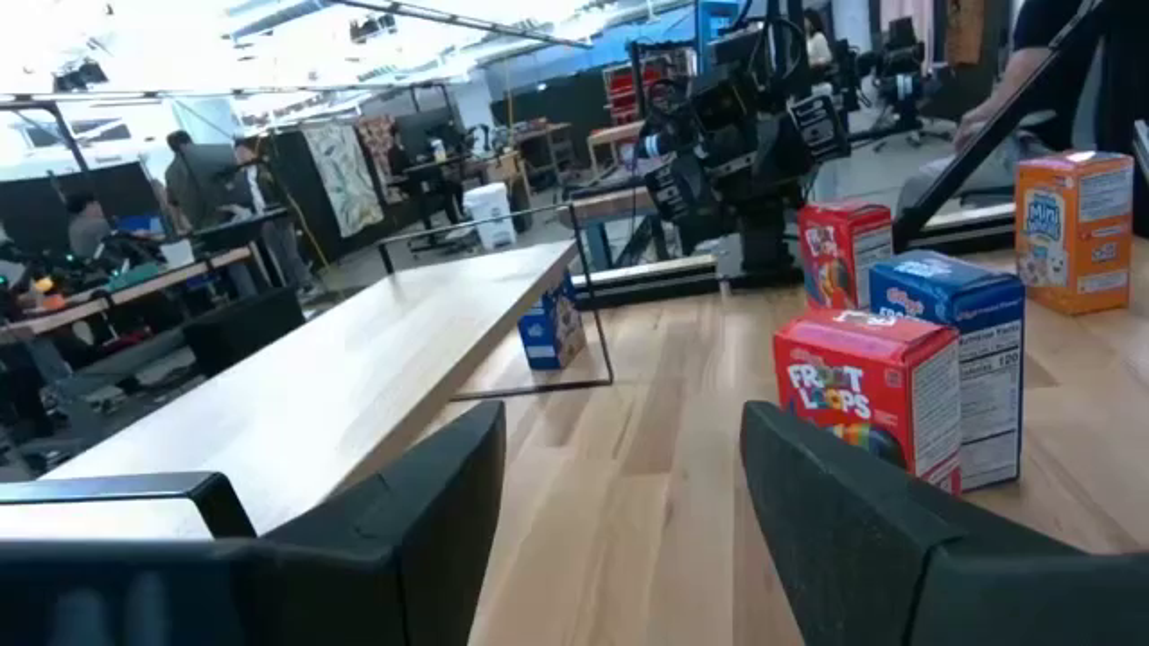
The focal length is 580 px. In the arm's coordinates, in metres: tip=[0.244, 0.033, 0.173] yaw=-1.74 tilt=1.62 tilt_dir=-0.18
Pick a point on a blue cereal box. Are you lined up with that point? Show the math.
Blue cereal box: pixel (927, 286)
Where the gripper would land if it went straight down: below the image
Gap right in the image ≈ 0.162 m
Gap up in the image ≈ 0.200 m
Image right, in the arm's axes = (cos(yaw), sin(yaw)) = (cos(-1.74), sin(-1.74)) = (-0.168, -0.986)
Image up, in the arm's axes = (-sin(yaw), cos(yaw)) = (0.986, -0.168)
Move = gap right × image right + gap up × image up = 0.162 × (-0.168, -0.986) + 0.200 × (0.986, -0.168) = (0.170, -0.193) m
Goal = tip + move = (0.244, 0.033) + (0.170, -0.193) = (0.414, -0.160) m
Length of the move = √(0.170² + (-0.193)²) = 0.257 m
Lined up (within 0.02 m)? 0.257 ≥ 0.02, so no
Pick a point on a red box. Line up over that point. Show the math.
Red box: pixel (864, 365)
Where the gripper would land if it went straight down: below the image
Gap right in the image ≈ 0.103 m
Gap up in the image ≈ 0.146 m
Image right, in the arm's axes = (cos(yaw), sin(yaw)) = (cos(-1.74), sin(-1.74)) = (-0.168, -0.986)
Image up, in the arm's axes = (-sin(yaw), cos(yaw)) = (0.986, -0.168)
Move = gap right × image right + gap up × image up = 0.103 × (-0.168, -0.986) + 0.146 × (0.986, -0.168) = (0.127, -0.126) m
Goal = tip + move = (0.244, 0.033) + (0.127, -0.126) = (0.371, -0.093) m
Length of the move = √(0.127² + (-0.126)²) = 0.179 m
Lined up before the move (within 0.02 m)? 0.179 ≥ 0.02, so no
